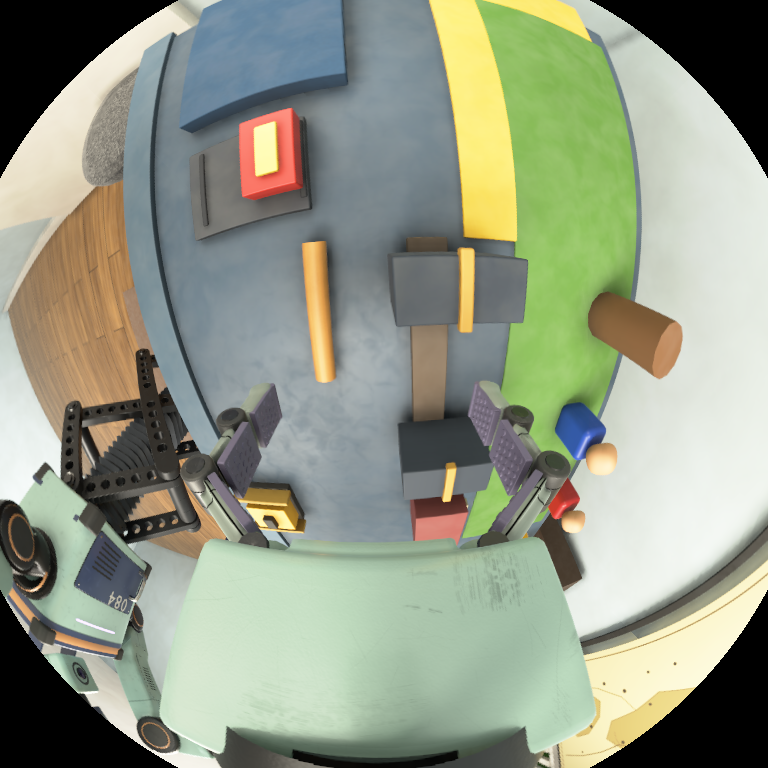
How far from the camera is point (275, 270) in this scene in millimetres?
246

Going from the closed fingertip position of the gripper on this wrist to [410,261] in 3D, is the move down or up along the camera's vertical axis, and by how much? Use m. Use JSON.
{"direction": "up", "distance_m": 0.088}

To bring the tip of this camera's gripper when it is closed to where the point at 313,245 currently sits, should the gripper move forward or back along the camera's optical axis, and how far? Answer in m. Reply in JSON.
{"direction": "forward", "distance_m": 0.076}

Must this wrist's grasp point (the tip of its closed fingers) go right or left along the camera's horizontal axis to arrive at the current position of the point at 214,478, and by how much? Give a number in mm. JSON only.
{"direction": "left", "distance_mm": 54}

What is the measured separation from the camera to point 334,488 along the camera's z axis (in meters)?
0.418

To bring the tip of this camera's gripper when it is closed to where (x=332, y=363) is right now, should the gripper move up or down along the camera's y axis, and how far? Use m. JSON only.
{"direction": "up", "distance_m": 0.031}

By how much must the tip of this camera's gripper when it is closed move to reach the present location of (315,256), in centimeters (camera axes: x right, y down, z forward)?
(-5.9, -12.8, 8.1)

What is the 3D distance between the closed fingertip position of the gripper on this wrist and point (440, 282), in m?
0.091

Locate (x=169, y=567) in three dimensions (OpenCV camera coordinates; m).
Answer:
(-3.432, 2.936, 2.443)

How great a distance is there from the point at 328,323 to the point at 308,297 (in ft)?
0.113

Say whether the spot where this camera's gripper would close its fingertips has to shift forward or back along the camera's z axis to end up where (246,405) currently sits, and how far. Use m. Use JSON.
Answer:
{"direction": "back", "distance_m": 0.028}

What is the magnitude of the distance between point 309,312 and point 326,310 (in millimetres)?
18

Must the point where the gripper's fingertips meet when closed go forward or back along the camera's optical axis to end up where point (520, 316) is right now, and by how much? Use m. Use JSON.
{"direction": "forward", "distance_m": 0.036}

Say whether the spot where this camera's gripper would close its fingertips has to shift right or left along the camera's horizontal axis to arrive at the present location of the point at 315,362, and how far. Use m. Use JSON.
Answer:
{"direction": "left", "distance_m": 0.070}

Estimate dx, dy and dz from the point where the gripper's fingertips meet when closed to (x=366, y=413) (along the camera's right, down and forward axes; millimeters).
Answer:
(-18, 30, 200)

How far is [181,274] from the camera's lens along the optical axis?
0.235 m

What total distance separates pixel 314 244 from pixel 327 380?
0.145m

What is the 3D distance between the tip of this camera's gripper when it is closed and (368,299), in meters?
0.160

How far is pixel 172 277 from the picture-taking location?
0.235 m

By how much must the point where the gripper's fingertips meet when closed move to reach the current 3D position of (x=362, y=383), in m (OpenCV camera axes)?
(-0.021, -0.009, 0.177)
